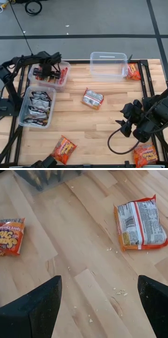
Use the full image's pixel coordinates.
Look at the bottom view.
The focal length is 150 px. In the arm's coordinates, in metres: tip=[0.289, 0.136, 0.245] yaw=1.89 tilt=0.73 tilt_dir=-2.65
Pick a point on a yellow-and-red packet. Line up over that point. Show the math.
Yellow-and-red packet: at (140, 223)
Spot straight below the gripper: (109, 302)
Offset right in the image ~ 0.087 m
Offset up in the image ~ 0.183 m
Image right, in the arm's axes = (cos(yaw), sin(yaw)) = (cos(1.89), sin(1.89)) = (-0.314, 0.949)
Image up, in the arm's axes = (-sin(yaw), cos(yaw)) = (-0.949, -0.314)
Move = offset right * image right + offset up * image up = 0.087 * (-0.314, 0.949) + 0.183 * (-0.949, -0.314) = (-0.201, 0.025) m
Goal = tip + move = (0.289, 0.136) + (-0.201, 0.025) = (0.088, 0.161) m
Length of the move = sqrt((-0.201)**2 + 0.025**2) = 0.203 m
Lined up before moving (within 0.02 m)? 0.203 >= 0.02, so no
